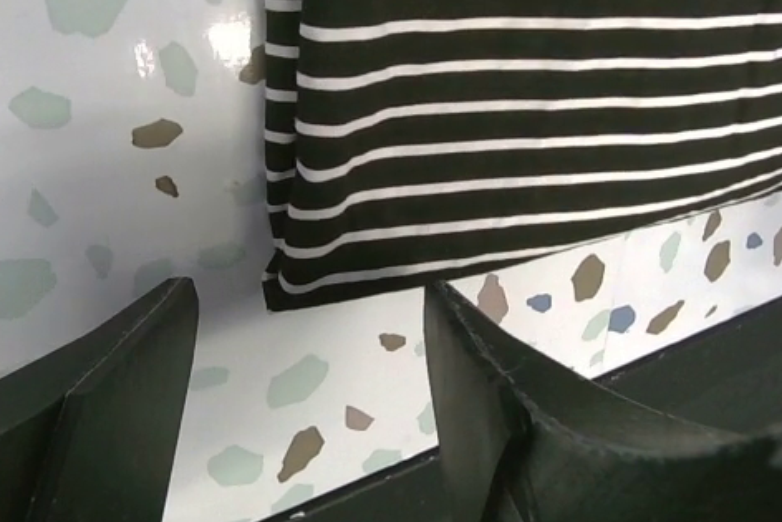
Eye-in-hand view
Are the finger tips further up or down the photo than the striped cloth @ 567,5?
Down.

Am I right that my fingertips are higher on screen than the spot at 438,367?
Yes.

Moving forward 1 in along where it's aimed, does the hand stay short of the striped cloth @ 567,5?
Yes.

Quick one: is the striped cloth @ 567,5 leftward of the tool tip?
No.

